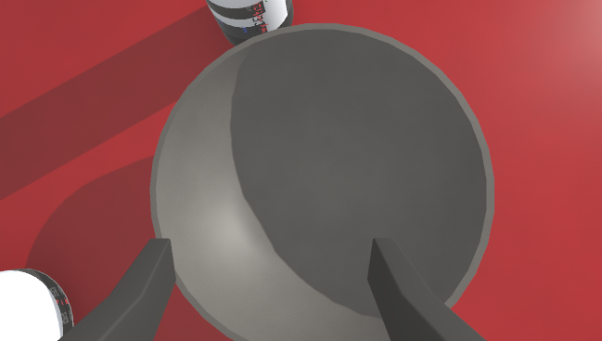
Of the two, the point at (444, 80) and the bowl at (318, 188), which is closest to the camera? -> the point at (444, 80)
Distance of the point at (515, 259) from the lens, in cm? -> 18.8 centimeters
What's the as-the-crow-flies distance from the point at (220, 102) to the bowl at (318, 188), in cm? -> 7.2 centimeters
